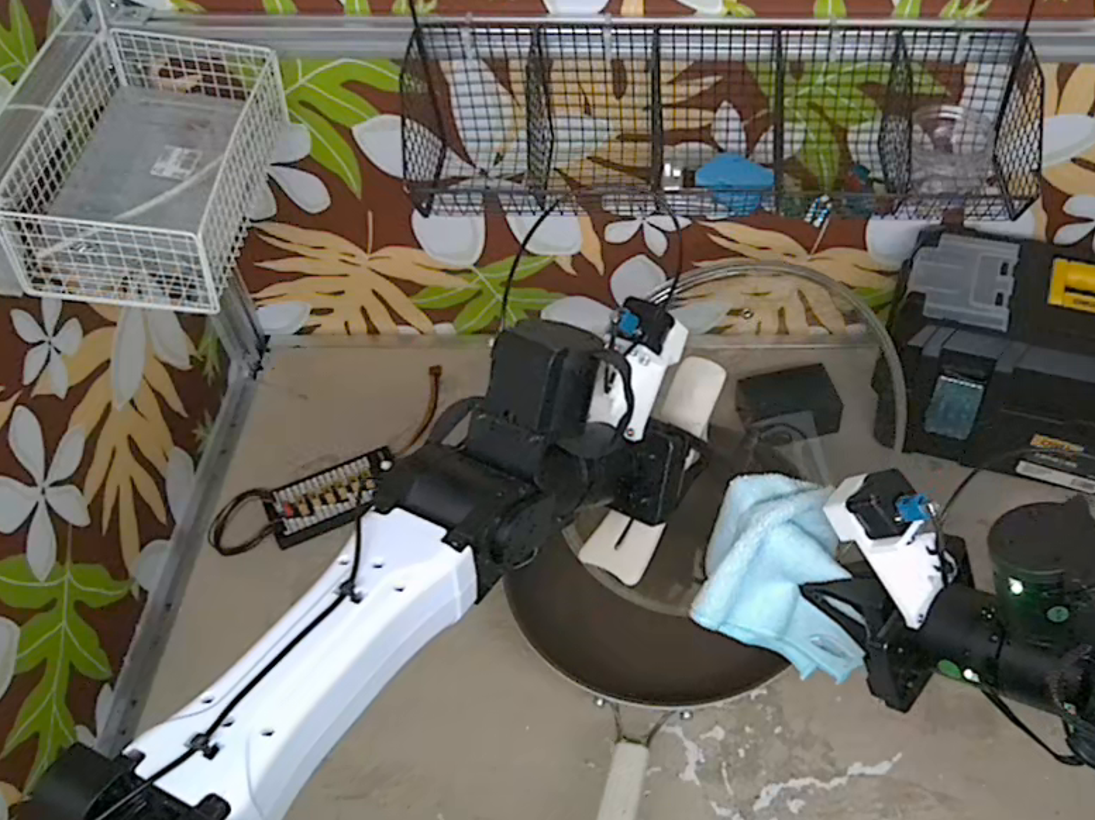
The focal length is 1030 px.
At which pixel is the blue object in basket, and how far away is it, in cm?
(739, 183), 96.6 cm
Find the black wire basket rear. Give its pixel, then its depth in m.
(788, 103), 0.996 m
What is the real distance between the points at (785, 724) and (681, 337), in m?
0.399
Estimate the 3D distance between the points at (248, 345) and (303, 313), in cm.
7.7
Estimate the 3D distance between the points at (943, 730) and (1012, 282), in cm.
44.5
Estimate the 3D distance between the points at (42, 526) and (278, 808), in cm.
56.4
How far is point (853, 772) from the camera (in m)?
0.903
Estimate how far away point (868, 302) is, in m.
1.197
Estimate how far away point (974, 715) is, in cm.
93.8
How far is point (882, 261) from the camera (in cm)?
117.2
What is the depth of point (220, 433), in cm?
121.4
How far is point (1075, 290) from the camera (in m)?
1.039
